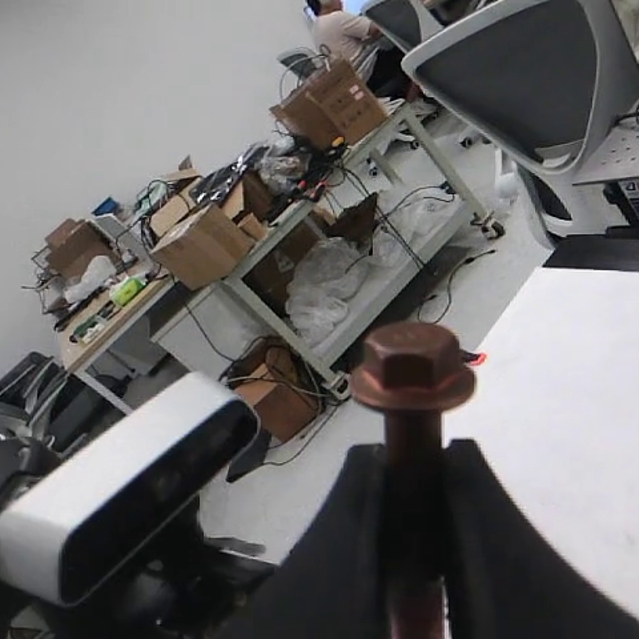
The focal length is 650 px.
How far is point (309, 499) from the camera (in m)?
2.184
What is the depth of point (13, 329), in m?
3.643
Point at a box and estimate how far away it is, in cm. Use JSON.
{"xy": [205, 246], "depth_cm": 222.4}
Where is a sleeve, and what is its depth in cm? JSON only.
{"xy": [356, 25], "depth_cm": 331.6}
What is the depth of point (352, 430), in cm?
235.7
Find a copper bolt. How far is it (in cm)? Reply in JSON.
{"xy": [412, 378], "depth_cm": 9.7}
